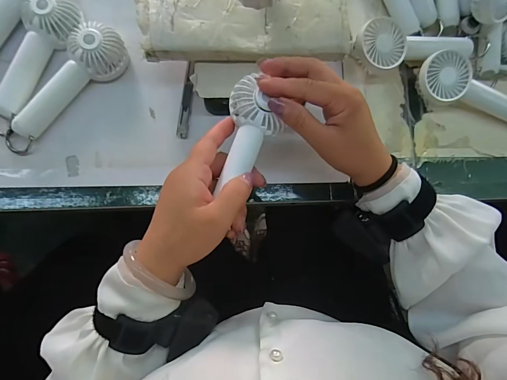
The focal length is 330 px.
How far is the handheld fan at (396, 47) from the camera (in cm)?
39.0
